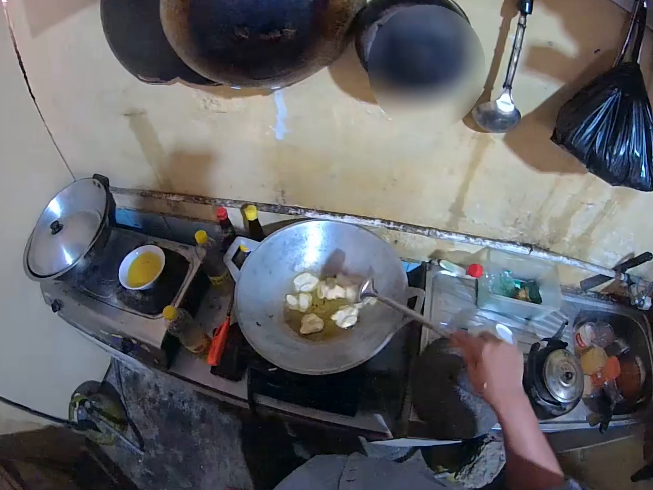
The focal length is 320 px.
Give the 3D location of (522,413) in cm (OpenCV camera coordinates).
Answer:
(25.8, 21.9, 31.7)

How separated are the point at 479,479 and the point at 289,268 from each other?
3.346ft

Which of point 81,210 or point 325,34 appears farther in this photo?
point 81,210

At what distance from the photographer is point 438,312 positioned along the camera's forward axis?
775 mm

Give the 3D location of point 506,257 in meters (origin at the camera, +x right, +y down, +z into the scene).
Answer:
(0.479, 0.028, 0.754)

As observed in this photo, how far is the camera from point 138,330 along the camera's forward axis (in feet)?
2.487

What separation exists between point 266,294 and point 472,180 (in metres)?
0.551

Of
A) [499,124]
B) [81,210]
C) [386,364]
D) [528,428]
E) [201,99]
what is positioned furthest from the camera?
[81,210]

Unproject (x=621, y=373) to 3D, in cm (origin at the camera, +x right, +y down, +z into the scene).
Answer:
(97.5, 40.8, 63.5)

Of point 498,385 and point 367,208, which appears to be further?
point 367,208

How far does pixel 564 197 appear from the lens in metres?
0.599

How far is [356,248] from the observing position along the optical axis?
80.6 centimetres

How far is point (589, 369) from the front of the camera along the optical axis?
667 mm

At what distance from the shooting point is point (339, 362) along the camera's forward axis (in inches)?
26.70

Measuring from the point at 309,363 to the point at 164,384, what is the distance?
1.131 meters

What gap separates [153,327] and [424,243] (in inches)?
30.75

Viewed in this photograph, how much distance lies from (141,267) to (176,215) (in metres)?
0.231

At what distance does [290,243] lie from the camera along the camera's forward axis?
2.713 ft

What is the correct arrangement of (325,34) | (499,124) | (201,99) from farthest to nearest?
(201,99), (499,124), (325,34)

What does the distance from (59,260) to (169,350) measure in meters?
0.511

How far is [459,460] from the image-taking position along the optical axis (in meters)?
0.853

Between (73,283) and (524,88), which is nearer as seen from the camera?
(524,88)

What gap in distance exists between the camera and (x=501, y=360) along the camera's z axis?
368mm
